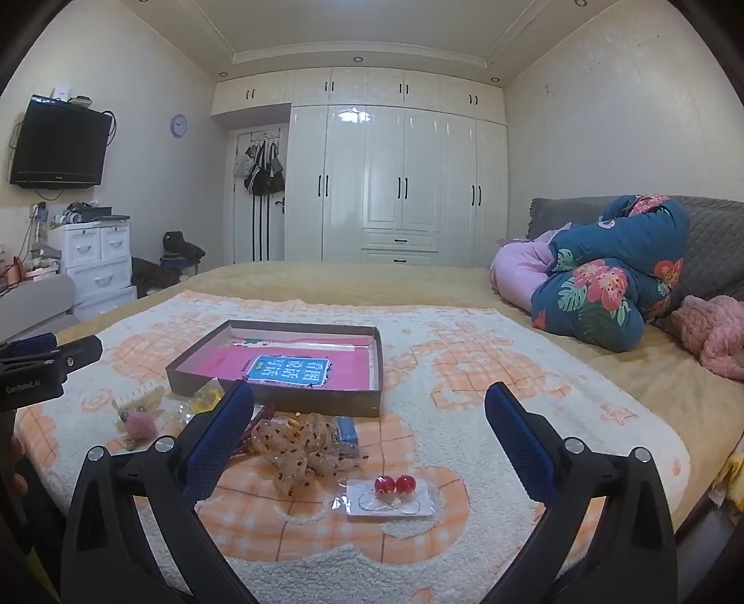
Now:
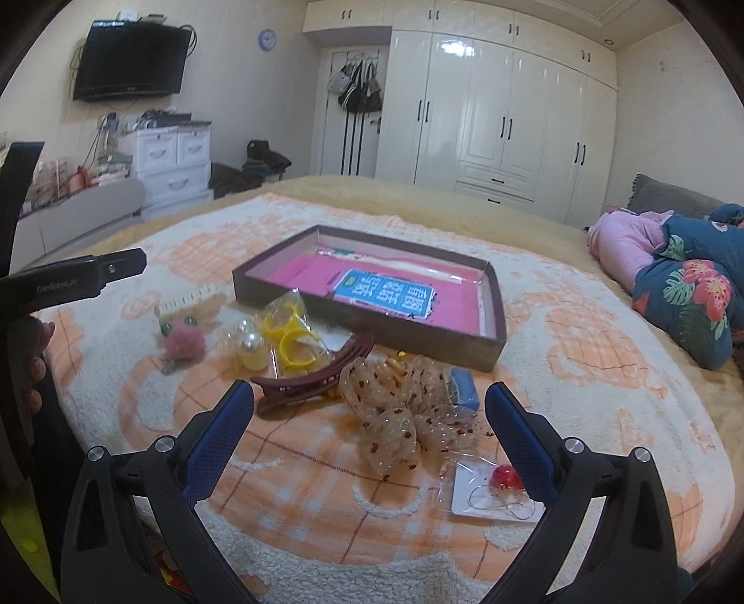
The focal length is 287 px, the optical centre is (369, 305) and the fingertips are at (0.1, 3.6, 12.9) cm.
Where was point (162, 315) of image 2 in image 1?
[120, 406]
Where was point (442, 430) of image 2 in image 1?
[328, 459]
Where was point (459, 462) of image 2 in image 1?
[347, 480]
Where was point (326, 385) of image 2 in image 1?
[245, 443]
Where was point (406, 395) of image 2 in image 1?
[303, 442]
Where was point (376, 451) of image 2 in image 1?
[281, 478]
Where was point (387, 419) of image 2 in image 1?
[286, 457]
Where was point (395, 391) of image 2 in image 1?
[294, 440]
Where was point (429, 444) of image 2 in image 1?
[322, 471]
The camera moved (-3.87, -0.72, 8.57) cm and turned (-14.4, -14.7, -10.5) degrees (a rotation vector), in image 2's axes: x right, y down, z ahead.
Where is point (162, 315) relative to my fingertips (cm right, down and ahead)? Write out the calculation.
Same point in image 1: (120, 406)
Lens distortion: too large to triangulate
Estimated depth ~ 21.4 cm
Right of the camera ~ -19.1 cm
Down from the camera ~ 0.9 cm
Offset = (right, down, depth) - fingertips = (-19.1, 0.9, 21.4) - (0.1, 3.6, 12.9) = (-19.2, -2.7, 8.5) cm
Between the fingers? no
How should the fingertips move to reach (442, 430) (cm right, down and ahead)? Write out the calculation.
Same point in image 1: (328, 459)
Lens distortion: too large to triangulate
Estimated depth ~ 16.1 cm
Right of the camera ~ 4.5 cm
Down from the camera ~ 7.8 cm
Offset = (right, down, depth) - fingertips = (4.5, 7.8, 16.1) - (0.1, 3.6, 12.9) = (4.4, 4.2, 3.2) cm
Between the fingers? no
